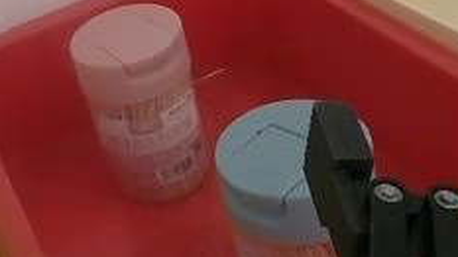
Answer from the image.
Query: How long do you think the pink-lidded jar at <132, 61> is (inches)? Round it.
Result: 4
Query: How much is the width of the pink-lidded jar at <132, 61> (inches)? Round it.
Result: 2
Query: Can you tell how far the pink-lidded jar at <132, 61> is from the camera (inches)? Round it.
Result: 13
